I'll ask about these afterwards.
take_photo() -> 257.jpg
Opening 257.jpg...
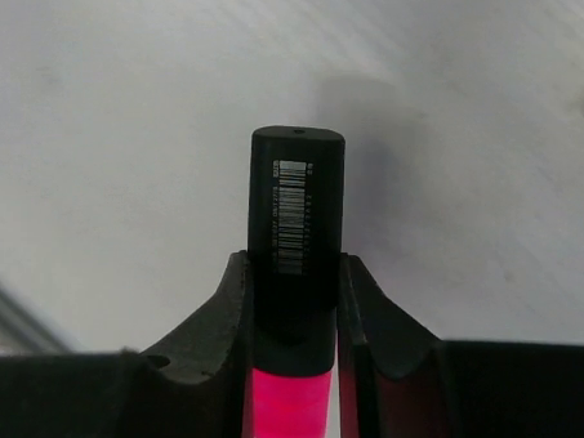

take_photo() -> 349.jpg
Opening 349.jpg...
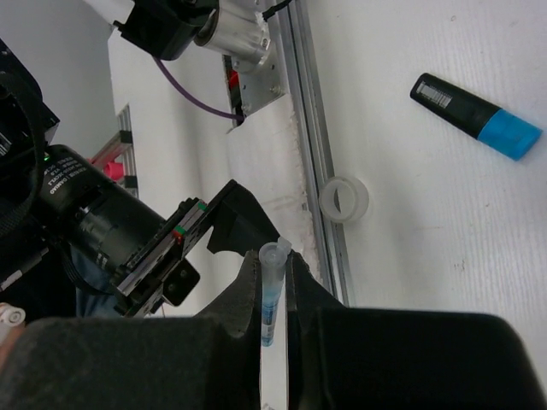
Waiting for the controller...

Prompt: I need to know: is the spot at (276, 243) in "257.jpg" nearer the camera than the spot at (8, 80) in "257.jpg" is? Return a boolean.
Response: True

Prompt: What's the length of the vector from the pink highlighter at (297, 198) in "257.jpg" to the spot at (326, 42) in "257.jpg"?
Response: The distance from the pink highlighter at (297, 198) in "257.jpg" to the spot at (326, 42) in "257.jpg" is 0.059 m.

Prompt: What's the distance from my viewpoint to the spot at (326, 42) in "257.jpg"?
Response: The z-distance from the camera to the spot at (326, 42) in "257.jpg" is 0.156 m.

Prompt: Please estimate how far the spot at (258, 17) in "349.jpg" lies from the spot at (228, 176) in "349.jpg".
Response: In the real scene, the spot at (258, 17) in "349.jpg" and the spot at (228, 176) in "349.jpg" are separated by 0.220 m, point to point.

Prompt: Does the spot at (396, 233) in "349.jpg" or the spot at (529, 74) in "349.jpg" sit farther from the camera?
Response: Seen from the camera, of the spot at (396, 233) in "349.jpg" and the spot at (529, 74) in "349.jpg" the further one is the spot at (396, 233) in "349.jpg".

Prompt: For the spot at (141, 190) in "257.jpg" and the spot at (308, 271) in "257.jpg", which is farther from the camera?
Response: Between the spot at (141, 190) in "257.jpg" and the spot at (308, 271) in "257.jpg", the one lying at greater depth is the spot at (141, 190) in "257.jpg".

